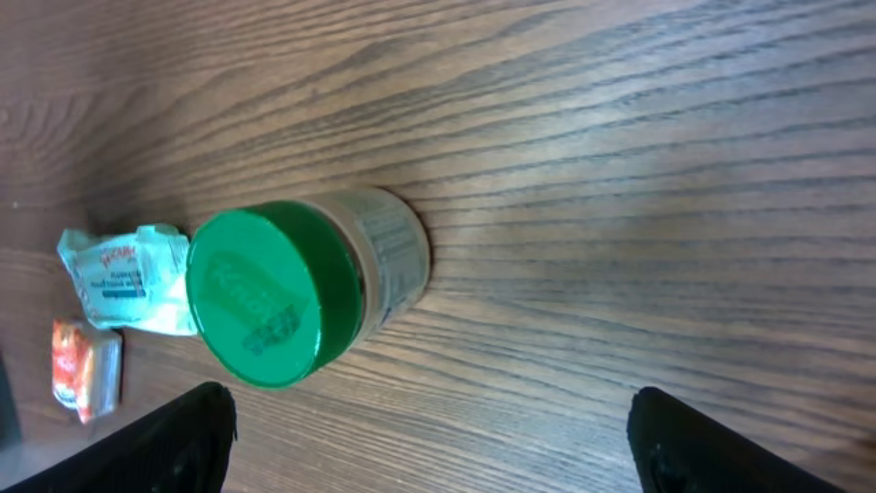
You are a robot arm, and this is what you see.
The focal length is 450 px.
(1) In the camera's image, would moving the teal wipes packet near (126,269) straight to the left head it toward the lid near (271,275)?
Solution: No
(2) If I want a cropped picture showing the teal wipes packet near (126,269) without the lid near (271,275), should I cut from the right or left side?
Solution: Right
